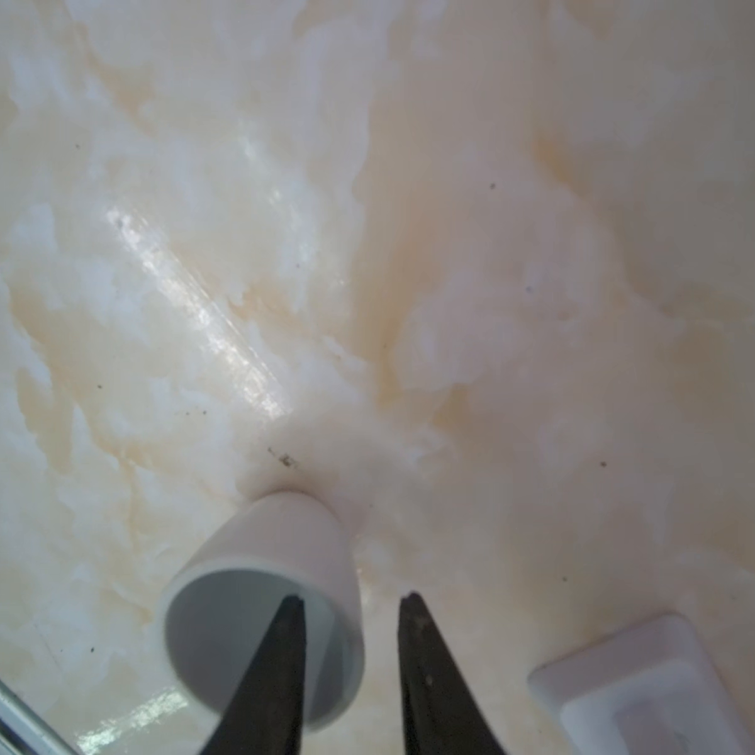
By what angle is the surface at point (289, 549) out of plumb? approx. 10 degrees
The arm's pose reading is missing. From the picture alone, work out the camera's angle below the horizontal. approx. 73 degrees
